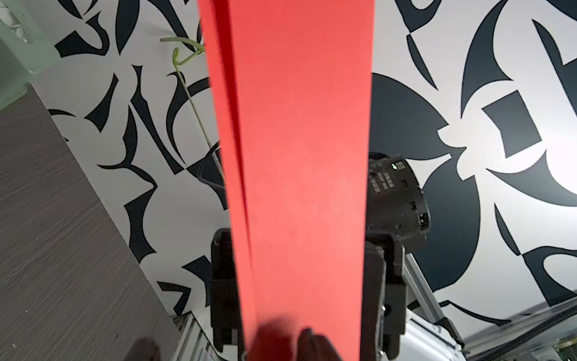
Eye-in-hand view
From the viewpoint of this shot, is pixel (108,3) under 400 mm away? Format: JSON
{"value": false}
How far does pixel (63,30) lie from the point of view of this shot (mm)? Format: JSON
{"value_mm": 700}
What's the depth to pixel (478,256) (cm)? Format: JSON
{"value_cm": 80}
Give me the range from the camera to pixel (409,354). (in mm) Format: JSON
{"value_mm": 428}
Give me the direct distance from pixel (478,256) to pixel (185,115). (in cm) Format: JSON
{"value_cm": 60}
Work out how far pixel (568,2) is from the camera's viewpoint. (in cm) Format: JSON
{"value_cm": 69}
